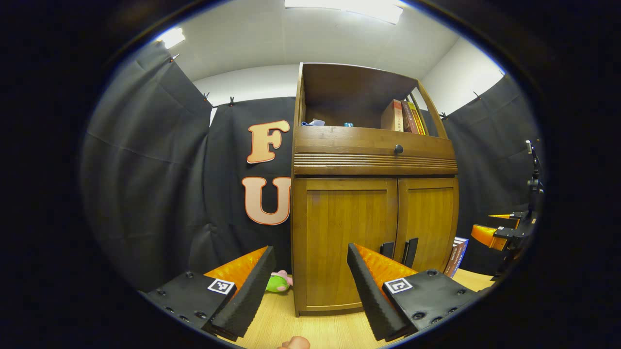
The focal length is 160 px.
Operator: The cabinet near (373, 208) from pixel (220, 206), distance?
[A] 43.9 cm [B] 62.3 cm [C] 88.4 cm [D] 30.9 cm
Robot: C
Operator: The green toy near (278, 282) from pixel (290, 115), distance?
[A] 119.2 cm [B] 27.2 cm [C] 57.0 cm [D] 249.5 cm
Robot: A
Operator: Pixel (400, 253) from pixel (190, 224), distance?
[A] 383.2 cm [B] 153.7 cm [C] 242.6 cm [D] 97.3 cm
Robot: D
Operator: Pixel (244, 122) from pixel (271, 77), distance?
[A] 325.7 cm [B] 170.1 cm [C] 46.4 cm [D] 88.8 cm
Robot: D
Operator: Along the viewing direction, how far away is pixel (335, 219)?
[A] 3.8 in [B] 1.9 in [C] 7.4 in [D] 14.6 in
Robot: D
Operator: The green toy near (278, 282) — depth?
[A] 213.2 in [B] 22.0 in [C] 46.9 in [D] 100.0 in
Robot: B
